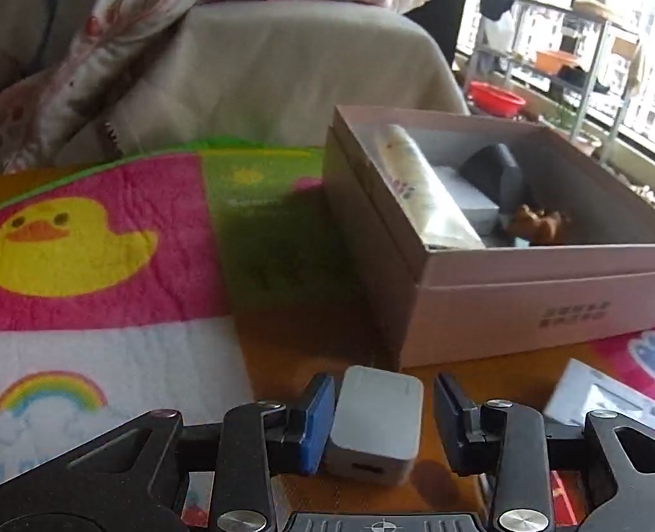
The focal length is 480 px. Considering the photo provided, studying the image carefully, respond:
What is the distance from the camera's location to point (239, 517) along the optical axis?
64mm

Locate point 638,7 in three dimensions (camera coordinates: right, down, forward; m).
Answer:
(1.587, -1.382, 1.846)

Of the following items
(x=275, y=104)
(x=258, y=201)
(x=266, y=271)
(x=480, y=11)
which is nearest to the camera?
(x=266, y=271)

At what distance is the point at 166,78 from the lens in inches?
14.79

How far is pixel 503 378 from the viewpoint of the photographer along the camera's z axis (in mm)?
226

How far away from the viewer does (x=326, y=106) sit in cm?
44.8

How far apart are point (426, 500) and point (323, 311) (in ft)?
0.39

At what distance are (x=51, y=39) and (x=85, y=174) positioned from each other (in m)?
0.69

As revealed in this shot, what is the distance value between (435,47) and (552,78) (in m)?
1.90

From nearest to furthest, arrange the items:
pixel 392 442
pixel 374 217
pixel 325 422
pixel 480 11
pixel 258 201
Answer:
pixel 325 422 → pixel 392 442 → pixel 374 217 → pixel 258 201 → pixel 480 11

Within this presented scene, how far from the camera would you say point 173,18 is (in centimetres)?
39.6

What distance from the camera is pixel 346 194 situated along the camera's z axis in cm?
30.7

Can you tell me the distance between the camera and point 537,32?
2273 millimetres

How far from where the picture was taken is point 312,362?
227 millimetres

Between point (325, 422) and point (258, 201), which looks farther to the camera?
point (258, 201)

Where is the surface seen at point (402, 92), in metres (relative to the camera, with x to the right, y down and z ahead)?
(0.072, -0.175, 0.456)

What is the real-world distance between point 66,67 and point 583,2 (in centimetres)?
212.3

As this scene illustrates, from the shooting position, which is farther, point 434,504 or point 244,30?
point 244,30

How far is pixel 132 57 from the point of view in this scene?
409 mm

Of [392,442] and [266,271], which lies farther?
[266,271]

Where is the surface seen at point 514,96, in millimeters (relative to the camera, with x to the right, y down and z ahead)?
(1043, -970, 2451)

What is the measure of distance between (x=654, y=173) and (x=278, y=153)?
2.10 metres

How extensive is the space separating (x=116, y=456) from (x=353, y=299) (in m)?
0.20
